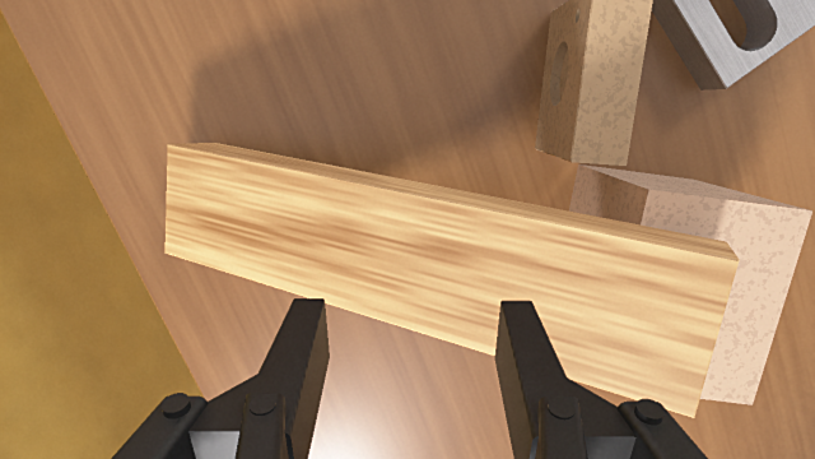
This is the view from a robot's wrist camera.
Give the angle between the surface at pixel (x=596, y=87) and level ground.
0°

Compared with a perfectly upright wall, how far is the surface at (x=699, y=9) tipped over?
90°

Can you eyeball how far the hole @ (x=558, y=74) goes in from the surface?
0.4 cm

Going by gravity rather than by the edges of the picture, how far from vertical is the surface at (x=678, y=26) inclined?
0°

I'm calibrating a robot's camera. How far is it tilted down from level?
77°

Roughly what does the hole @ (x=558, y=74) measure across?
2.7 cm

